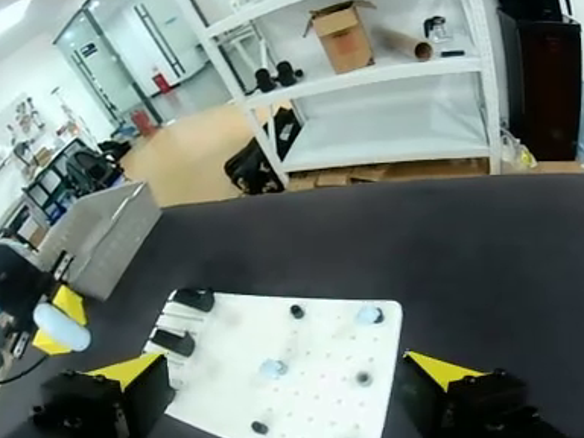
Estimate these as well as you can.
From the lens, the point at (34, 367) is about 16.7 in away.
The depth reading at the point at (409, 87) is 63.9 in.
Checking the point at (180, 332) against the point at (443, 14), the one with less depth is the point at (180, 332).
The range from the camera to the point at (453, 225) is 12.5 in.
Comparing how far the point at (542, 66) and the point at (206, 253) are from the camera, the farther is the point at (542, 66).
